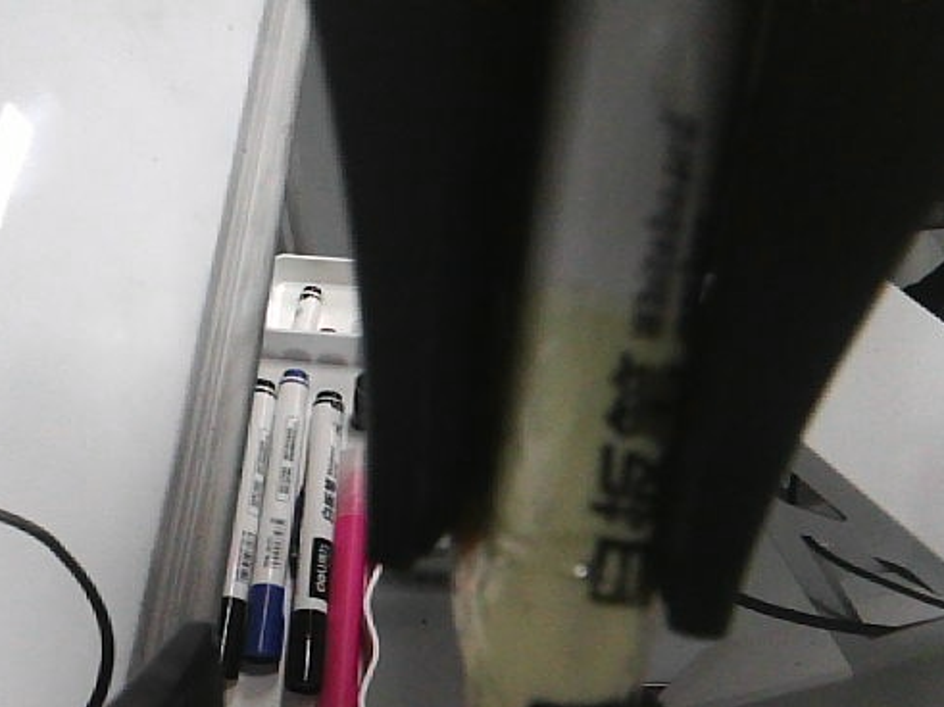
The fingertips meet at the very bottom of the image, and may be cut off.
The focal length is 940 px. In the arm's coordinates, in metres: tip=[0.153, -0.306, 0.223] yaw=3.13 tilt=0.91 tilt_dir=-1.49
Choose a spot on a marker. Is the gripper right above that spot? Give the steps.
Marker: pixel (608, 385)
Where the gripper would land: (376, 692)
Gap right in the image ≈ 0.022 m
Gap up in the image ≈ 0.009 m
Image right, in the arm's axes = (cos(yaw), sin(yaw)) = (cos(3.13), sin(3.13)) = (-1.000, 0.012)
Image up, in the arm's axes = (-sin(yaw), cos(yaw)) = (-0.012, -1.000)
Move = gap right × image right + gap up × image up = 0.022 × (-1.000, 0.012) + 0.009 × (-0.012, -1.000) = (-0.022, -0.009) m
Goal = tip + move = (0.153, -0.306) + (-0.022, -0.009) = (0.131, -0.315) m
Distance to move = √((-0.022)² + (-0.009)²) = 0.024 m
Lined up (within 0.02 m)? 0.024 ≥ 0.02, so no
